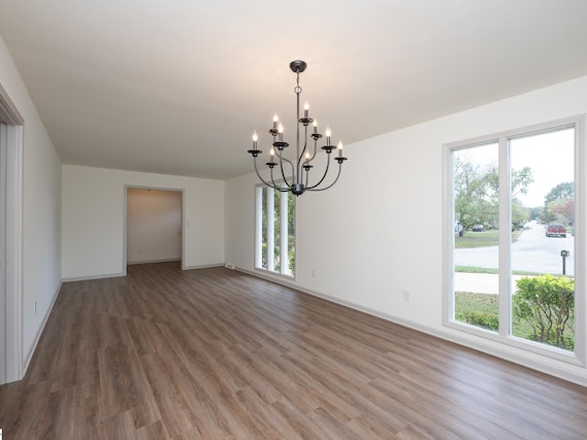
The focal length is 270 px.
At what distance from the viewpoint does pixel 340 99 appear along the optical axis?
8.91 feet

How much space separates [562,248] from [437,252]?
3.51ft

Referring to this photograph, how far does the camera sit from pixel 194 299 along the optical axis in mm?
4710

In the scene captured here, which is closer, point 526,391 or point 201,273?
point 526,391

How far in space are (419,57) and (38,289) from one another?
4510 millimetres

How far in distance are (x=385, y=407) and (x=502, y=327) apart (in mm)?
1649

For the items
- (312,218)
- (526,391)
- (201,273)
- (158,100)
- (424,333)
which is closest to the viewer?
(526,391)

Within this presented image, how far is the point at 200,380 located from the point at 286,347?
93 cm

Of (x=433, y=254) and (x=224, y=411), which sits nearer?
(x=224, y=411)

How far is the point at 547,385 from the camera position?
223cm

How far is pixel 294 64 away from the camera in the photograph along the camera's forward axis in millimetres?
2058

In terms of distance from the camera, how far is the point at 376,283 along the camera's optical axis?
387 cm

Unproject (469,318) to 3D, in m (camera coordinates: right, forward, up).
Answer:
(1.96, 3.01, -1.10)

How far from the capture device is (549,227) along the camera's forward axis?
2.52m

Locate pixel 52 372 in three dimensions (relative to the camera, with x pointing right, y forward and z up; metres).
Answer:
(-2.12, 2.46, -1.34)

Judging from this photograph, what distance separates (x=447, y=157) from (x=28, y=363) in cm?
474

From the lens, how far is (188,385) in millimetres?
2250

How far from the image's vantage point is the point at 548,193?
253 centimetres

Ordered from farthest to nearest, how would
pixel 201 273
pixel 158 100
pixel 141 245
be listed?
pixel 141 245, pixel 201 273, pixel 158 100

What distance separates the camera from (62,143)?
4392mm

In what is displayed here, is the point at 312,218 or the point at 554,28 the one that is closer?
the point at 554,28

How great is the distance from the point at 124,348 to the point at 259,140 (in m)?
3.07

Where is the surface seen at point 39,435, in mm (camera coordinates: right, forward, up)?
(-1571, 1730, -1335)
